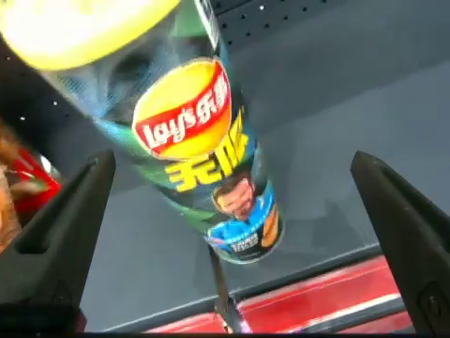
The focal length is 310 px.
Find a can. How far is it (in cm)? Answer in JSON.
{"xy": [130, 56], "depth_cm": 9.1}
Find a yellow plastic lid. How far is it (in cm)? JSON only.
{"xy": [61, 33], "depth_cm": 8.5}
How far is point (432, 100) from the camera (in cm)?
26.2
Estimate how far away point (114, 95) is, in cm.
10.0
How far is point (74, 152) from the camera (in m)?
0.386
